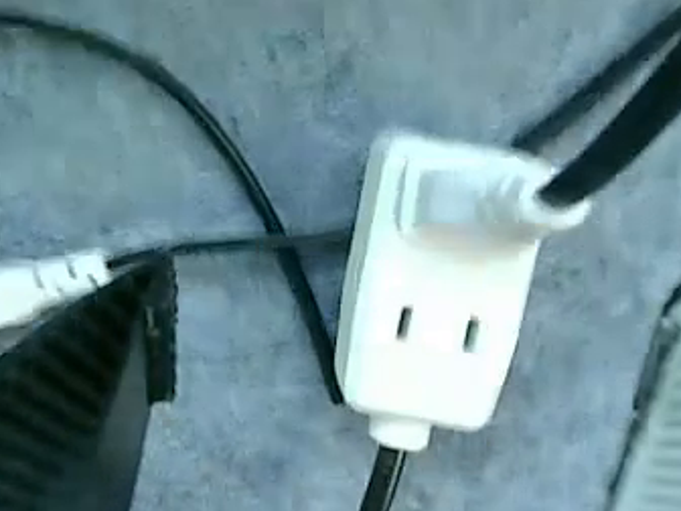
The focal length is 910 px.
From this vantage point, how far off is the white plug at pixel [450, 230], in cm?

15 cm.

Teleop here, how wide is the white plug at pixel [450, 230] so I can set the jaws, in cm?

3 cm.

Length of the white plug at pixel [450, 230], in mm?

56 mm.

